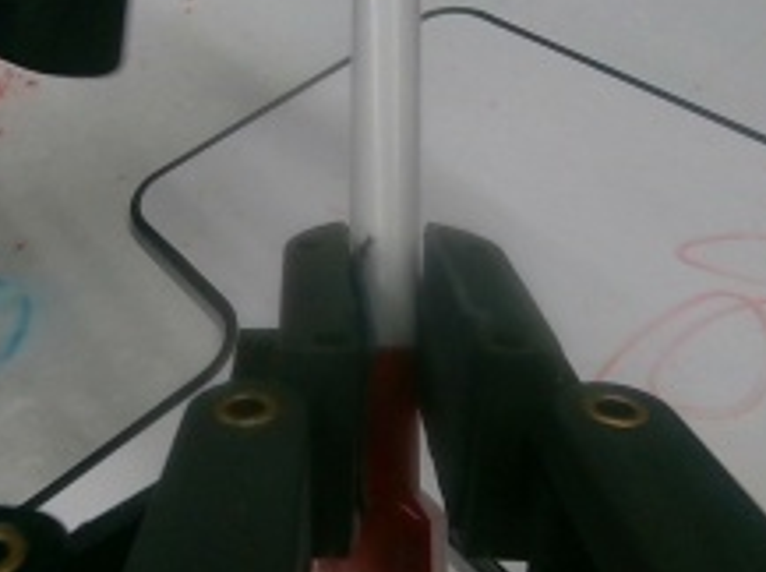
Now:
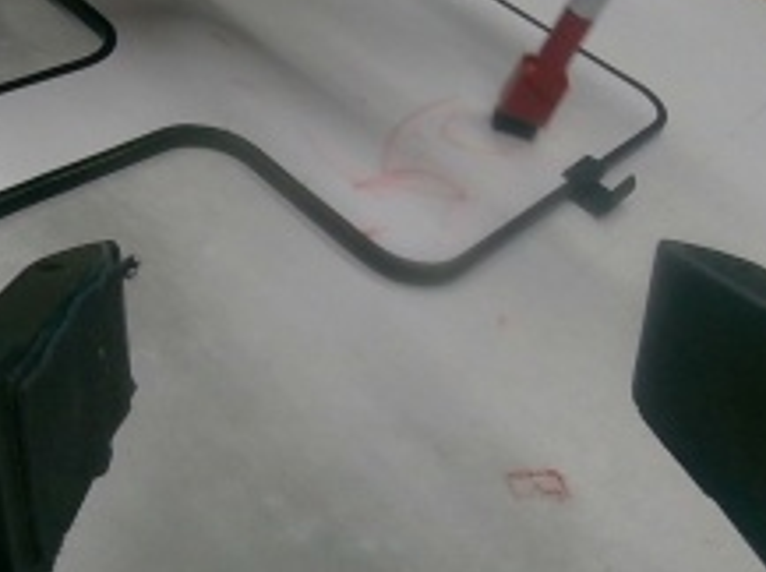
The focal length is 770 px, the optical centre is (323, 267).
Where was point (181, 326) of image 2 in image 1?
out of view
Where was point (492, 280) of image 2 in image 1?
out of view
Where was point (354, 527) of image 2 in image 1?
out of view
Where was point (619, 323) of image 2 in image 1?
out of view
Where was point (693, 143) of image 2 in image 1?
out of view
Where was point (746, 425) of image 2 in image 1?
on the gripper
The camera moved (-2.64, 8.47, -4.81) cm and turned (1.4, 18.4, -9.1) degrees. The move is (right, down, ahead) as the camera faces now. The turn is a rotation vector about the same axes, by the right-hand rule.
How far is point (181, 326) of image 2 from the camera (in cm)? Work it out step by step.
Match in image 1: out of view, so can't triangulate
Depth ≈ 17.6 cm
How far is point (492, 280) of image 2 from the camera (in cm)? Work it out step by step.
Match in image 1: out of view, so can't triangulate
Depth ≈ 20.9 cm
